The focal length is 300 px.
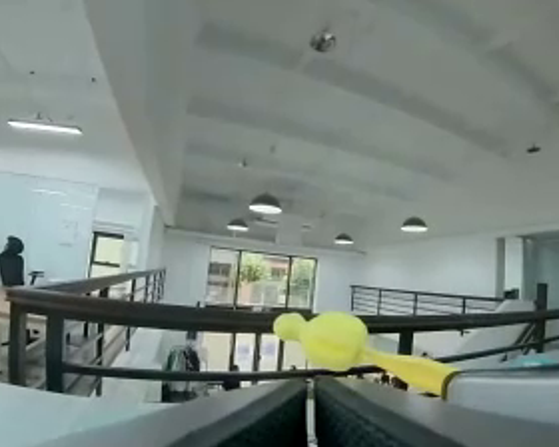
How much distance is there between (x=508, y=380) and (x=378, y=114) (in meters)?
4.403

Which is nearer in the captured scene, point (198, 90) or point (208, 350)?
point (198, 90)

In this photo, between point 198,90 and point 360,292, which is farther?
point 360,292

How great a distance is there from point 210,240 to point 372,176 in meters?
3.458

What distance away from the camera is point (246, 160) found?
17.547ft

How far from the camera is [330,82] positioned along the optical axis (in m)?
3.505

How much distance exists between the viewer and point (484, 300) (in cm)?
478.0

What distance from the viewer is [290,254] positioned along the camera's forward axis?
6159 millimetres

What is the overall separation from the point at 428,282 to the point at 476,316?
4.790 meters

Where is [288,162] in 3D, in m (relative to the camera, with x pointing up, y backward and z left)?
(1.102, -5.361, -0.154)

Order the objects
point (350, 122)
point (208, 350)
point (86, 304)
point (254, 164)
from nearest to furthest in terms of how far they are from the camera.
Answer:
point (86, 304)
point (350, 122)
point (254, 164)
point (208, 350)

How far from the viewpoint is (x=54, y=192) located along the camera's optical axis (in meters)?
4.218

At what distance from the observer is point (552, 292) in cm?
434.2

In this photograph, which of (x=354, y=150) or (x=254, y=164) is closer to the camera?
(x=354, y=150)

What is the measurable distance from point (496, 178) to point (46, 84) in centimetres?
761.5

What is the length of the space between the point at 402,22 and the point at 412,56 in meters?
0.547

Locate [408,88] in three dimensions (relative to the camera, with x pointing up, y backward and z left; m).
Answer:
(1.737, -3.444, -1.607)

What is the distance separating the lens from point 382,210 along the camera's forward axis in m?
6.370

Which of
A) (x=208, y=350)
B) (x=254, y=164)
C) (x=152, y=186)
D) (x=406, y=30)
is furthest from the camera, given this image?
(x=208, y=350)

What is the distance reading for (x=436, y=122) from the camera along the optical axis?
3.881m

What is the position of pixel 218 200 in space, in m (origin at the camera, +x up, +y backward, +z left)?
(0.489, -6.335, 1.292)

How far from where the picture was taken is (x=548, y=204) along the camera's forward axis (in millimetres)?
4111

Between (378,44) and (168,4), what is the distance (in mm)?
2164
